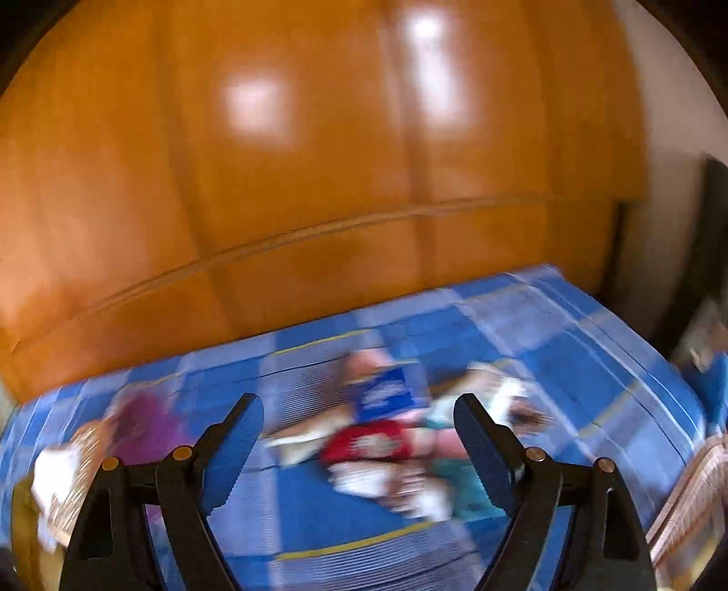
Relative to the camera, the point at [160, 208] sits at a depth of 13.9 in.
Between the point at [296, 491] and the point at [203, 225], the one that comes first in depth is the point at [296, 491].
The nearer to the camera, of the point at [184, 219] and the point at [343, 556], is the point at [343, 556].
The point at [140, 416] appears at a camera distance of 13.6 in.
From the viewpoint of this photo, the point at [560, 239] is 22.7 in away.
